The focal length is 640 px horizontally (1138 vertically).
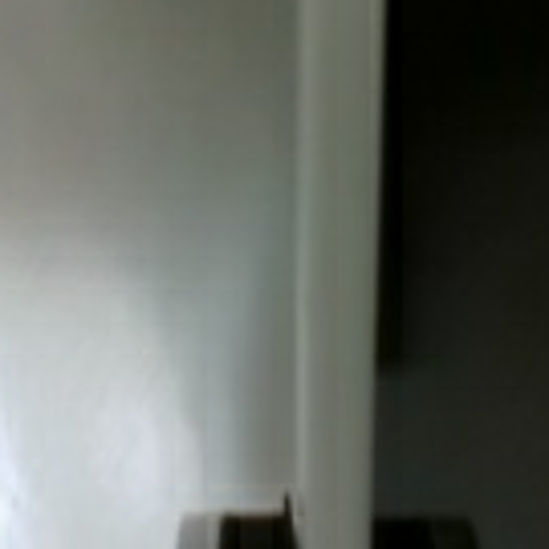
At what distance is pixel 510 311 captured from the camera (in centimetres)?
11.6

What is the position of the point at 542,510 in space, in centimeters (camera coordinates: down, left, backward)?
(2.5, -5.2, -12.5)

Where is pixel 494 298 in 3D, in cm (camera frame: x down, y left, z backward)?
(0.2, -3.9, -11.6)

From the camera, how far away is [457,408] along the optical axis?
4.73 inches

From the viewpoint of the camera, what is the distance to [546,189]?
0.111 metres

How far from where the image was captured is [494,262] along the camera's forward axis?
0.114 m

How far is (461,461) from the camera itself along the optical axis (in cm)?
12.3

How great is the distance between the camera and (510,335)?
11.7cm

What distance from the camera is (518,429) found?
0.121 metres

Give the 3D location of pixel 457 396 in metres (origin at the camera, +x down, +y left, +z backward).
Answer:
(0.013, -0.034, -0.120)

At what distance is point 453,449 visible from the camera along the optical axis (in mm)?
122

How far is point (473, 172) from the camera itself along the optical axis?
111 mm
